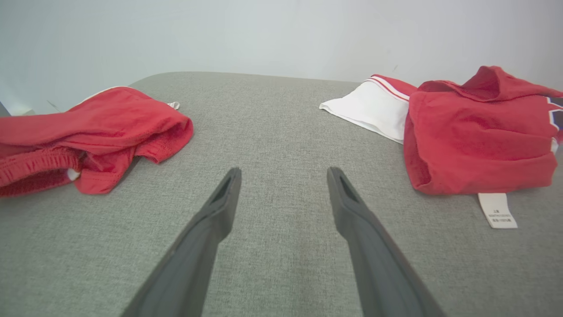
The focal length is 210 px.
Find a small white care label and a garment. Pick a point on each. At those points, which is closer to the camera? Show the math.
Small white care label: pixel (493, 201), depth ~ 19.1 cm
Garment: pixel (484, 134), depth ~ 21.4 cm
Compare the depths: 19.1 < 21.4
Closer: small white care label
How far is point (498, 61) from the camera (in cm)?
53.2
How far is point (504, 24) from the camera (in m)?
0.479
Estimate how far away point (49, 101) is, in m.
0.646
